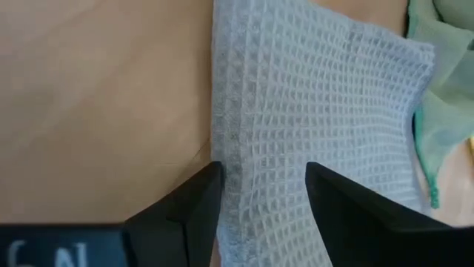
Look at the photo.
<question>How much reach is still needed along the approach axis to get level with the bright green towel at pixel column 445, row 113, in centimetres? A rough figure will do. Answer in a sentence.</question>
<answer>Moving straight along its axis, the tool tip reaches the level of the bright green towel at pixel column 445, row 113 after 13 cm.</answer>
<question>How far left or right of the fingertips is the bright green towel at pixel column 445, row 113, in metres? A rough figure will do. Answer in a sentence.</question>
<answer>With respect to the gripper tips, the lateral displacement of the bright green towel at pixel column 445, row 113 is 0.19 m to the right.</answer>
